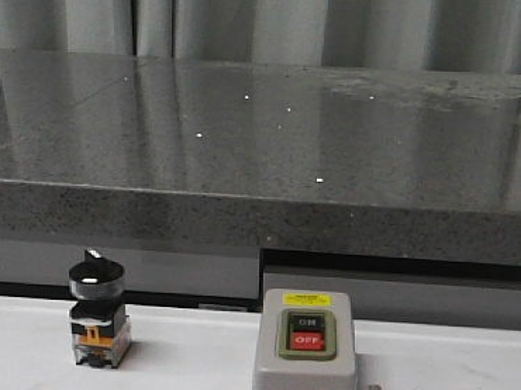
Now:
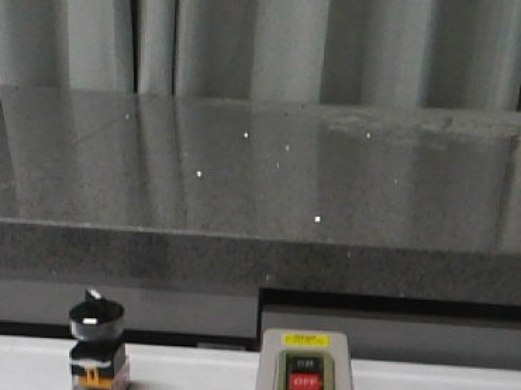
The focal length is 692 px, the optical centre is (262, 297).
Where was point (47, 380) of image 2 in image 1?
[47, 339]
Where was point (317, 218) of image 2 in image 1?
[319, 179]
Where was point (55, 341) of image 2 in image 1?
[56, 301]
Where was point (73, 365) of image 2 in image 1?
[74, 324]
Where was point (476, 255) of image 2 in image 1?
[481, 214]
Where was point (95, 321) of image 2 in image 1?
[94, 281]
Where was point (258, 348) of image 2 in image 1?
[259, 308]
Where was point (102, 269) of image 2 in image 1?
[101, 229]
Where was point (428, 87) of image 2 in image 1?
[433, 51]
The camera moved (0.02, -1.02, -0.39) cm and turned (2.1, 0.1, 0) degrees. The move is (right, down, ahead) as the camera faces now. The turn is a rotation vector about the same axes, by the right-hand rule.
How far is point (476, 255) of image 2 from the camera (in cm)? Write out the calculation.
In image 1: (481, 214)
Lens distortion: small
Corrected for the turn = (481, 214) rotated by (-2.1, -0.1, 0) degrees = (479, 240)
Parallax in y = 240 - 255 = -15 px
Pixels from centre = 240 - 297 = -57 px
Depth = (focal length * move down - pixels from centre * move ahead) / parallax = (692 * (-1.02) - (-57) * (-0.39)) / (-15) = (-705.84 - 22.23) / (-15) = -728.07 / (-15) = 48.5 cm
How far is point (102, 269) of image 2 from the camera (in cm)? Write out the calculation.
In image 1: (101, 229)
Lens distortion: small
Corrected for the turn = (101, 229) rotated by (-2.1, -0.1, 0) degrees = (100, 255)
Parallax in y = 255 - 269 = -14 px
Pixels from centre = 255 - 297 = -42 px
Depth = (focal length * move down - pixels from centre * move ahead) / parallax = (692 * (-1.02) - (-42) * (-0.39)) / (-14) = (-705.84 - 16.38) / (-14) = -722.22 / (-14) = 51.6 cm
